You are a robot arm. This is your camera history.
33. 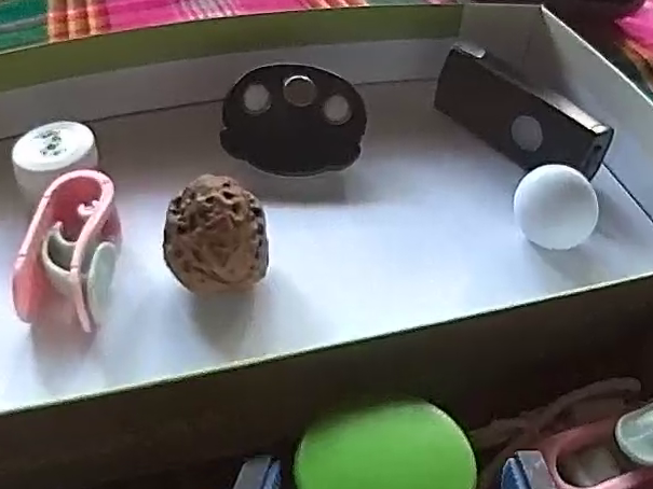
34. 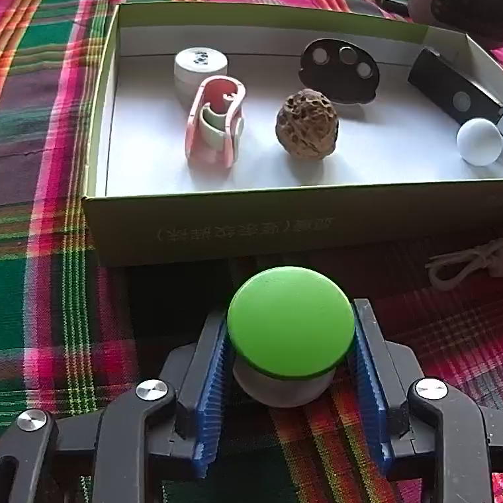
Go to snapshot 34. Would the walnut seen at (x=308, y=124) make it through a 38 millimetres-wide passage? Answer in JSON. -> {"estimate": true}
